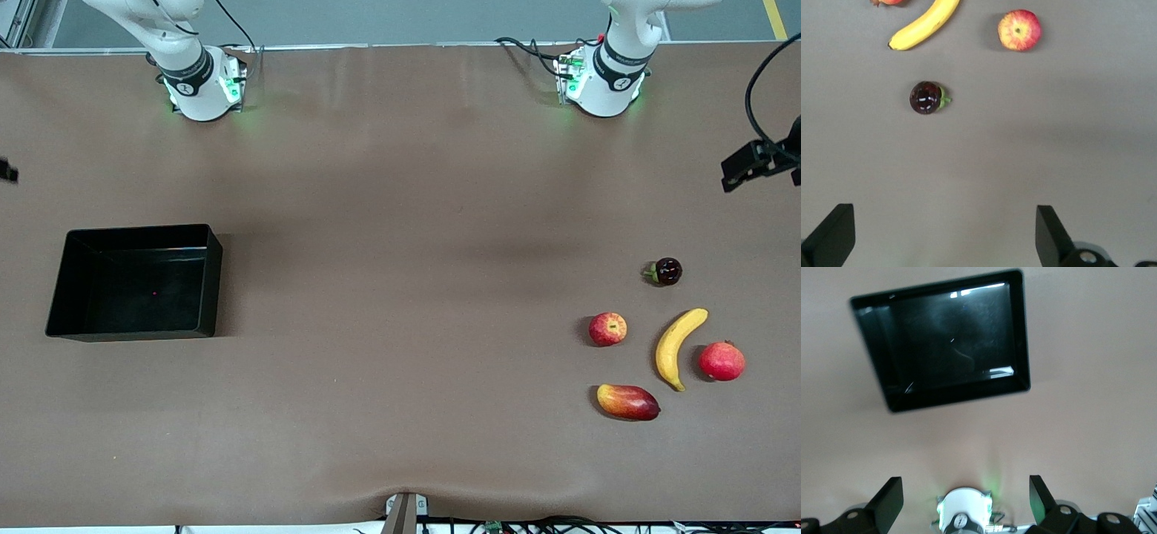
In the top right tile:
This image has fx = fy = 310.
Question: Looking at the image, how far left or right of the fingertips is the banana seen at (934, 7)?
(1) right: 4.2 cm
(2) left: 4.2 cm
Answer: (2)

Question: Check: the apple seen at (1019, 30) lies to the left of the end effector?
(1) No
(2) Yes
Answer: (1)

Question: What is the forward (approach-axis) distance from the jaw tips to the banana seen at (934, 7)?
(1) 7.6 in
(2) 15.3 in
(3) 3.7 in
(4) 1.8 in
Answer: (2)

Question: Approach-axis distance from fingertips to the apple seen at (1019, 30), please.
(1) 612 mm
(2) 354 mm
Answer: (2)

